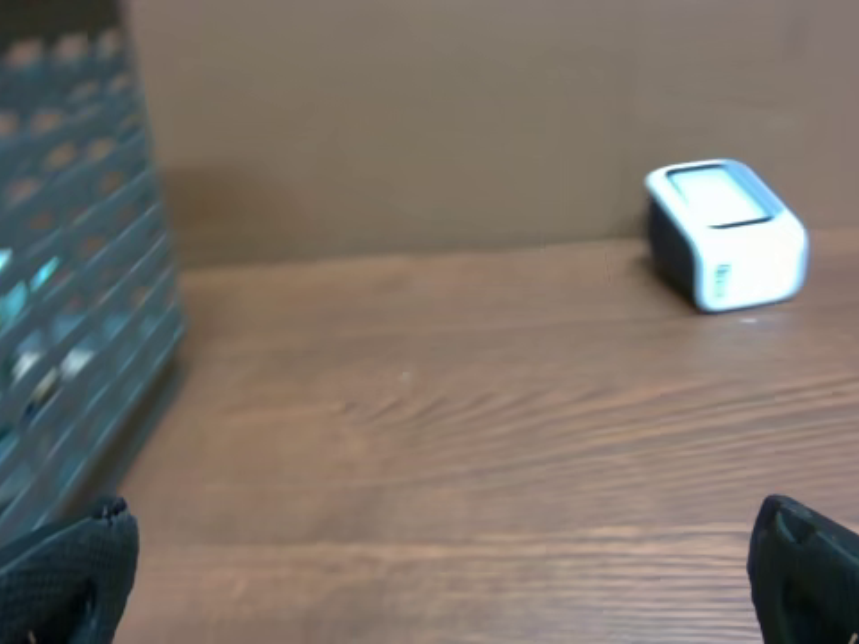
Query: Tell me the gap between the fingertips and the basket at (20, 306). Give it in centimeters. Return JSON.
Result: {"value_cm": 24.7}
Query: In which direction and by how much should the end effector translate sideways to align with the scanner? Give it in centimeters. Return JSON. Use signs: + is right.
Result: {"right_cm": 22.4}
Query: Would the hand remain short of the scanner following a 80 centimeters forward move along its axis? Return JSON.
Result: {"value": false}
